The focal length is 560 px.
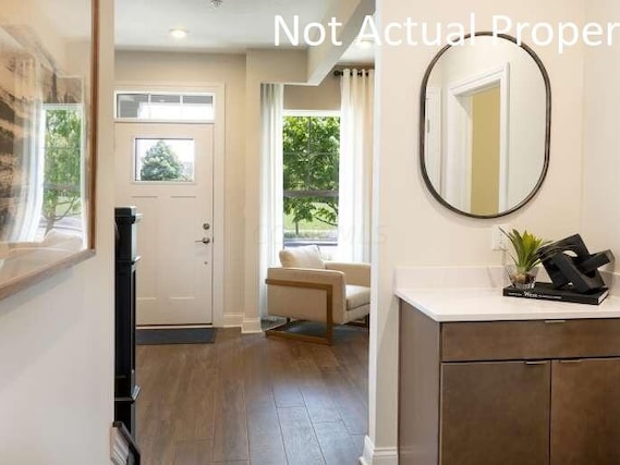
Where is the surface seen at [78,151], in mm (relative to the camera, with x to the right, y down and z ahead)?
(-508, -177, 1235)

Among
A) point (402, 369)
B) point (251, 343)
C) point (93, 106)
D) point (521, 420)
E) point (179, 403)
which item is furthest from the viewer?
point (251, 343)

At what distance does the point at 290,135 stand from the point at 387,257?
3929mm

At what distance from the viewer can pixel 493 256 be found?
99.5 inches

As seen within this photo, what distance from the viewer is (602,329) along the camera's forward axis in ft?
6.62

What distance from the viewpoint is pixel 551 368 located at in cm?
199

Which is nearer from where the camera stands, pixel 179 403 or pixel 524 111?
pixel 524 111

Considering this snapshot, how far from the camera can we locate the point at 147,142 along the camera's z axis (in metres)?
5.62

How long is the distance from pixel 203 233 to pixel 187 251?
235 millimetres

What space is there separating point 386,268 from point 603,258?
87 centimetres

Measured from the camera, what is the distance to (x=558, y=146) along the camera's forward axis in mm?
2532

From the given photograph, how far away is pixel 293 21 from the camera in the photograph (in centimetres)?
459

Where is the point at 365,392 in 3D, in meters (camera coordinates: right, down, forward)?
(0.37, 1.07, 3.73)

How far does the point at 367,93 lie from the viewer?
19.6ft

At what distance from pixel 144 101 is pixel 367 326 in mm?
3180

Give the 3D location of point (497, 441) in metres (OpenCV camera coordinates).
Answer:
(0.67, 0.75, 1.98)

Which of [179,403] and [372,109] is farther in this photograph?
[372,109]

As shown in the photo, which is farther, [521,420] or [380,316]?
[380,316]

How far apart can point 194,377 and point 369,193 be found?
9.18 ft

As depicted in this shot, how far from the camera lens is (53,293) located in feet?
3.82

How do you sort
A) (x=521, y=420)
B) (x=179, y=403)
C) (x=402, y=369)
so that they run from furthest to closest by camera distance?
(x=179, y=403) > (x=402, y=369) > (x=521, y=420)

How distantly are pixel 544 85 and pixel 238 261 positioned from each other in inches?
151

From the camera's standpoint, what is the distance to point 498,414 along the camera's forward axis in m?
1.97
